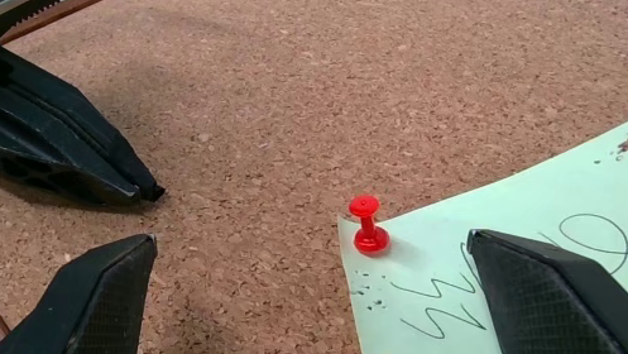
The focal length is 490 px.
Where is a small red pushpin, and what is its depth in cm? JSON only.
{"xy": [373, 240], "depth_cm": 11.7}
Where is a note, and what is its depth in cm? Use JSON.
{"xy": [600, 200], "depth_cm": 12.0}
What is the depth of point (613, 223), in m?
0.114
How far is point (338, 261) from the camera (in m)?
0.120
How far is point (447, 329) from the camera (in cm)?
10.2
